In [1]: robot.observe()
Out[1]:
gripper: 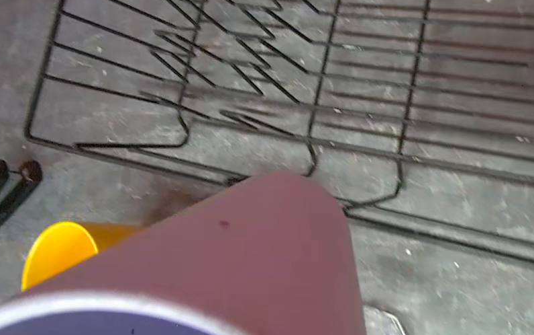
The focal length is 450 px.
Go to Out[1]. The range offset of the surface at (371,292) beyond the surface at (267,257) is 25.8 cm.
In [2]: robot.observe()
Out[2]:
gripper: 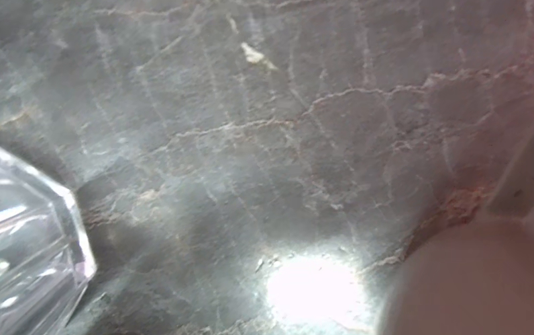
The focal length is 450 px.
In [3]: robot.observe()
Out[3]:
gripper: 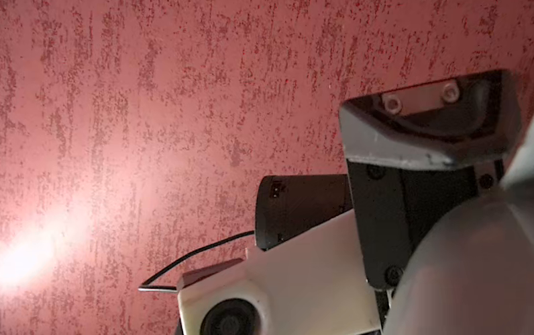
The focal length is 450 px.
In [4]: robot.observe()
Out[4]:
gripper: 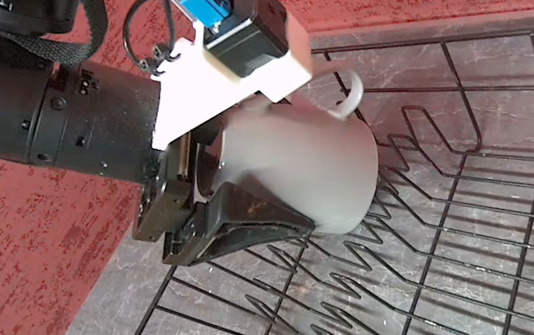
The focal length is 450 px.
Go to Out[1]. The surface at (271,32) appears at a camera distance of 43.9 cm.
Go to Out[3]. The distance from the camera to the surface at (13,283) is 83.7 cm.
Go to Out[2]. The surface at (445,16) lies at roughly 13.7 cm from the camera.
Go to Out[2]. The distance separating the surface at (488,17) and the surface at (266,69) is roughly 7.5 cm.
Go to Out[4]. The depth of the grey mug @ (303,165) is 28.3 cm.
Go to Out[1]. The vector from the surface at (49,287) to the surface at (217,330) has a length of 2.5 cm.
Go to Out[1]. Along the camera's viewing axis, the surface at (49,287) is 7.5 cm out.
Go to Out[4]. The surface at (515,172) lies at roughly 38.2 cm from the camera.
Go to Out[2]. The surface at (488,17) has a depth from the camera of 13.5 cm.
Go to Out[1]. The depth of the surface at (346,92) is 38.8 cm.
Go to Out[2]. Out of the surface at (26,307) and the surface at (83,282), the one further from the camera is the surface at (83,282).
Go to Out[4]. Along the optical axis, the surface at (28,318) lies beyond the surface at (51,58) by 53.3 cm.
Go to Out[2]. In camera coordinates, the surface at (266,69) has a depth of 15.1 cm.
